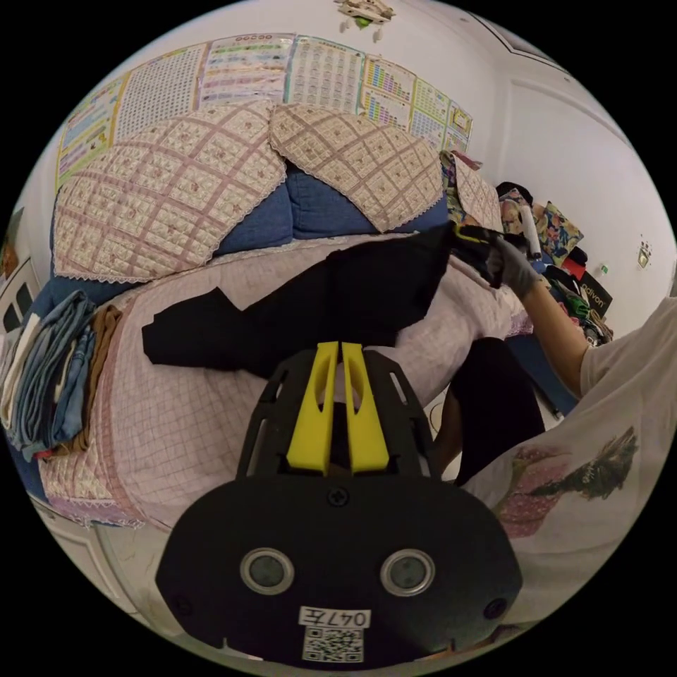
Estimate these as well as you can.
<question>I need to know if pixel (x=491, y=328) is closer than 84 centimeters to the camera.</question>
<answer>Yes</answer>
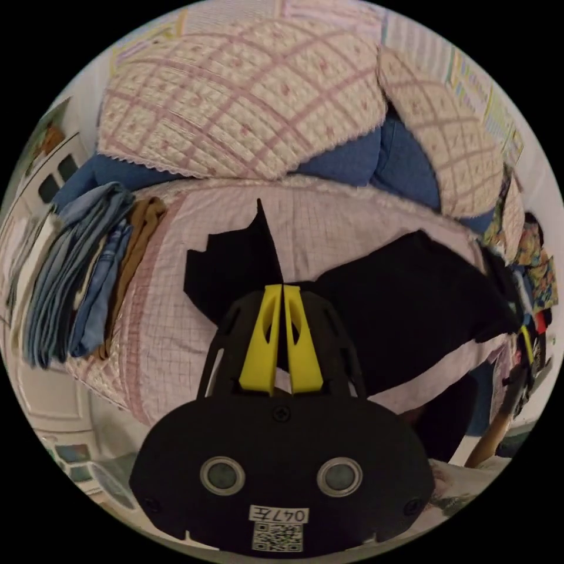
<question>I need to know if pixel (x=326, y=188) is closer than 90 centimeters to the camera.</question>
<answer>Yes</answer>
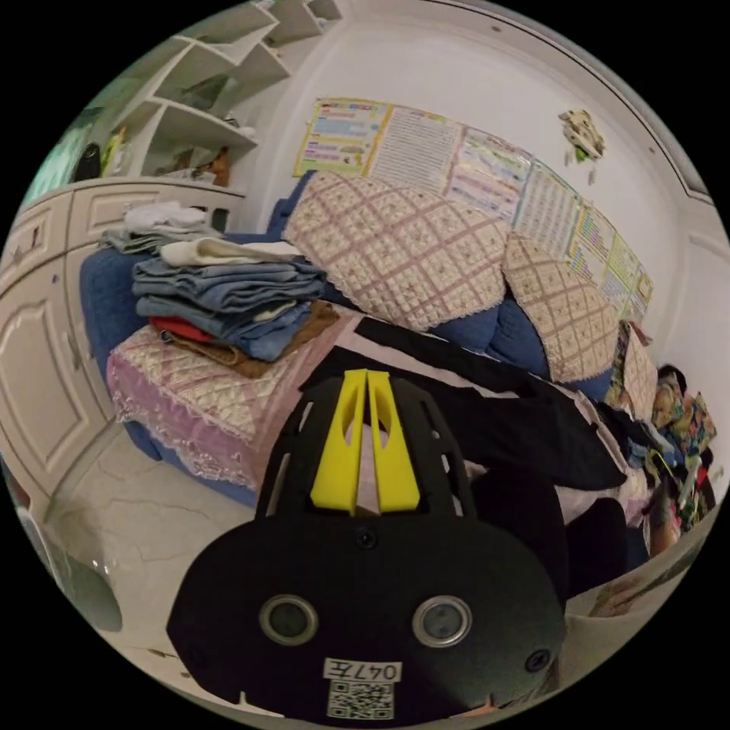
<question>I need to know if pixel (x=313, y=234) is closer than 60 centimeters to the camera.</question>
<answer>No</answer>
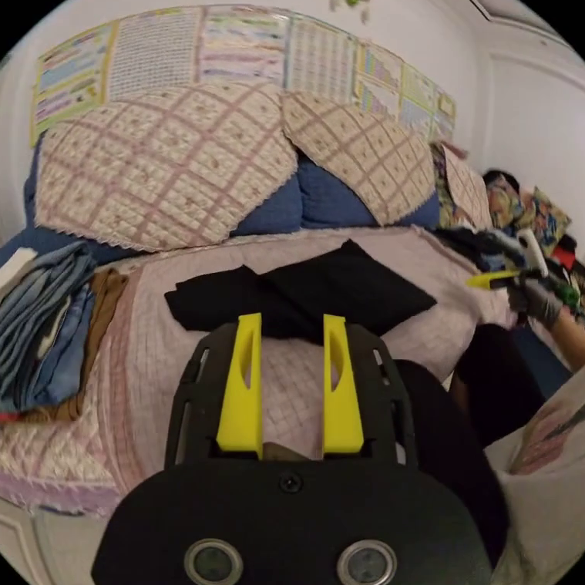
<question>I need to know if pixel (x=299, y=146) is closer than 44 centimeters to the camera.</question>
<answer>No</answer>
